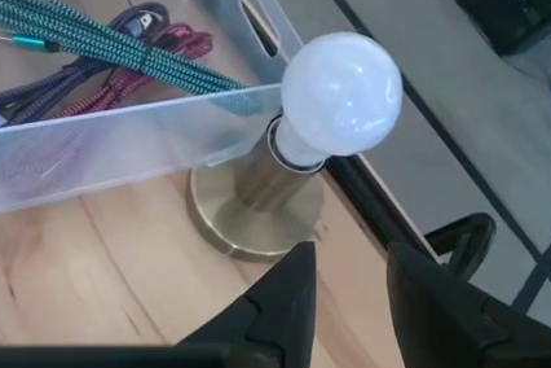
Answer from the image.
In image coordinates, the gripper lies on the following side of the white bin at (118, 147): right.
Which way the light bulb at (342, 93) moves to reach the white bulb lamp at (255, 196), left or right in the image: left.
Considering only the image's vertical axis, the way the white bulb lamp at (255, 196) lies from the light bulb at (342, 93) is down.
